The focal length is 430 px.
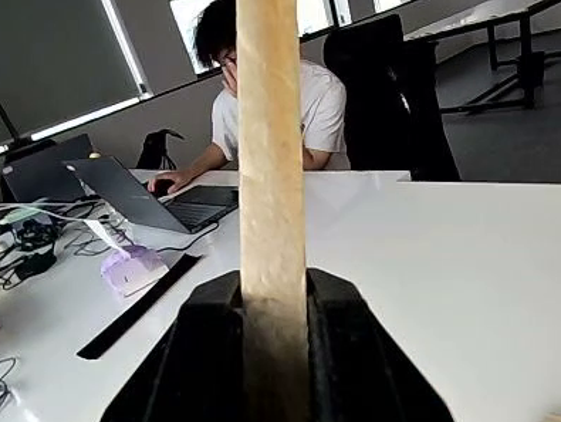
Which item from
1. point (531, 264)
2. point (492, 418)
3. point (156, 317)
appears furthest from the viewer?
point (156, 317)

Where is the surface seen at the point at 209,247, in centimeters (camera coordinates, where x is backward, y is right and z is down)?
(-82.1, -13.7, 7.2)

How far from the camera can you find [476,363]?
39.9 centimetres

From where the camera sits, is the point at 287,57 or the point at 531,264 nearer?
the point at 287,57

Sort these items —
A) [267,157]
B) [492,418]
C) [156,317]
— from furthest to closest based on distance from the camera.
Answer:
[156,317]
[492,418]
[267,157]

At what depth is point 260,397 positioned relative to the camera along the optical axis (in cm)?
7.6

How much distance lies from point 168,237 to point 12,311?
34.1 centimetres

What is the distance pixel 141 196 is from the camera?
0.89m

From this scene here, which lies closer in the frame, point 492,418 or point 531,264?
point 492,418

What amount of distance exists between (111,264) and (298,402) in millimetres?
732

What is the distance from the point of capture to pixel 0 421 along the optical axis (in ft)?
1.69

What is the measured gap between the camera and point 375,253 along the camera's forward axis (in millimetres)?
628

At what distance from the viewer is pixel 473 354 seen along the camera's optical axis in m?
0.41

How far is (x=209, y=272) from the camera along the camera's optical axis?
72.9cm

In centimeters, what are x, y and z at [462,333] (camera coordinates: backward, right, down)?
(-43.7, 18.4, 12.5)

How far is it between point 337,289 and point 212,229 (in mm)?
838

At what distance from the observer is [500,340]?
415 millimetres

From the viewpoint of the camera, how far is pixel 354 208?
79.6 centimetres

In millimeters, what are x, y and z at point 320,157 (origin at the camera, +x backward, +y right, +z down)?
(-1200, 108, -145)

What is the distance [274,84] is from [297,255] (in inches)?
1.35
